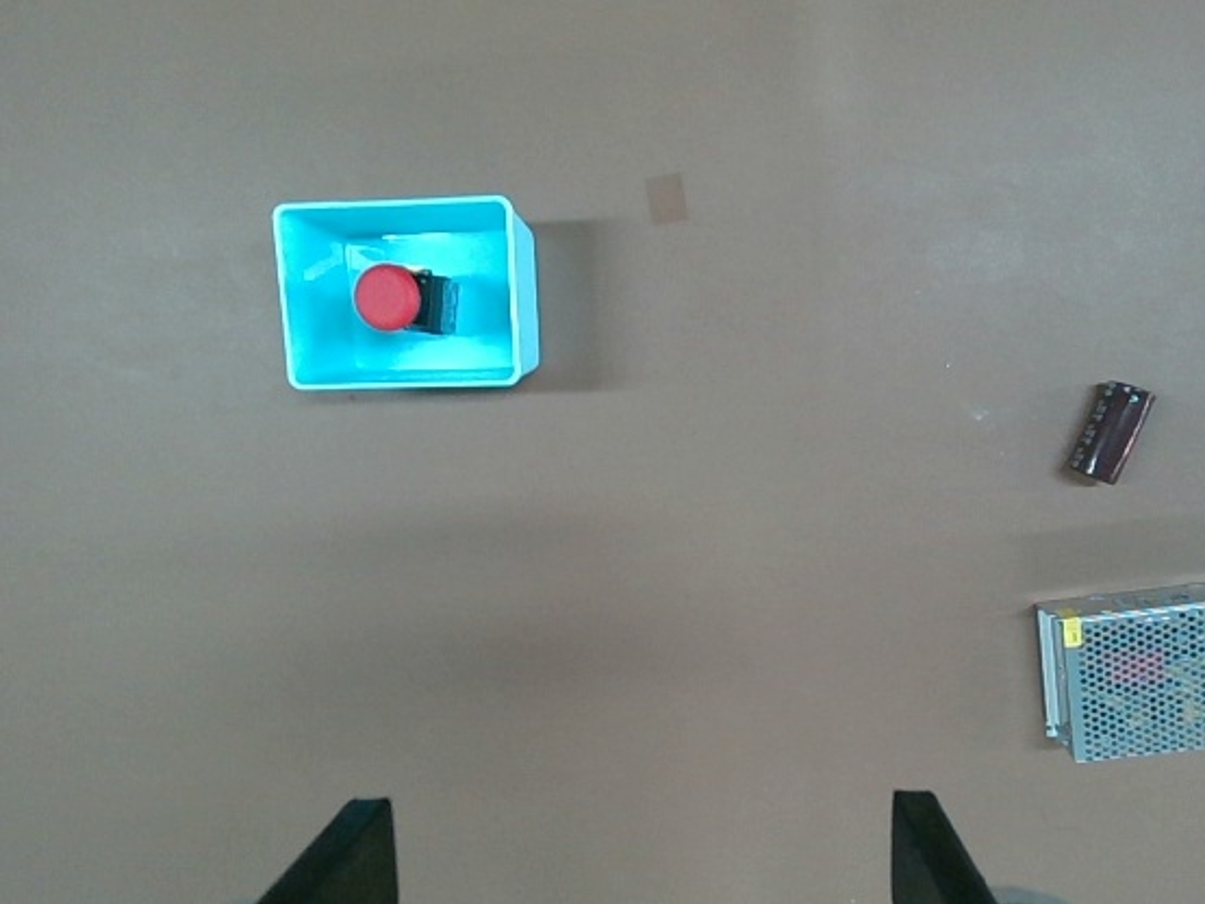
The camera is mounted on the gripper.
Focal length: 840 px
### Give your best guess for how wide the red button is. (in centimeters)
About 3.8 centimetres.

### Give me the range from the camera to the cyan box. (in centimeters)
About 55.1 centimetres.

